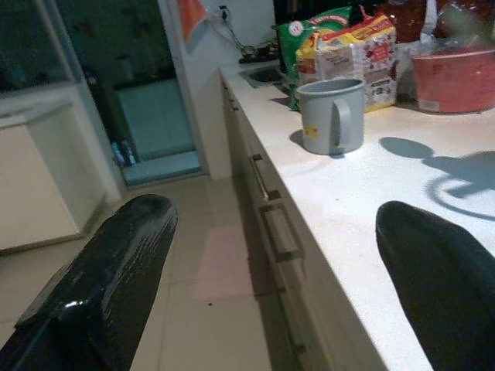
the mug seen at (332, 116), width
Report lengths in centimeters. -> 7.4 centimeters
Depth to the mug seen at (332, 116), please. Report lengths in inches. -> 14.5 inches
